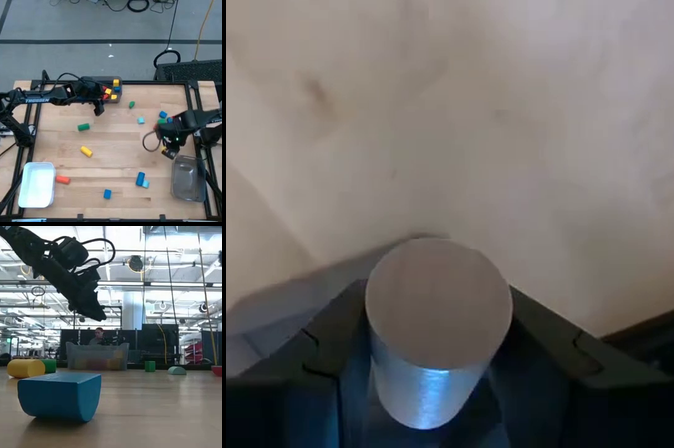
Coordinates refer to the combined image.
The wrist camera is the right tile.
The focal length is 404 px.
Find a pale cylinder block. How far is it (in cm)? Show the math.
Position in the image: (435, 326)
Edges: (365, 292), (488, 367)
Size in pixels = √((488 - 365)² + (367 - 292)²) = 144 px
Real size ≈ 2.8 cm
Distance from the camera = focal length · real size / size in pixels = 404 · 2.8 / 144 = 7.9 cm
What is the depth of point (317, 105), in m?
0.219
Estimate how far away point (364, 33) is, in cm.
19.9
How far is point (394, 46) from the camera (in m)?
0.199
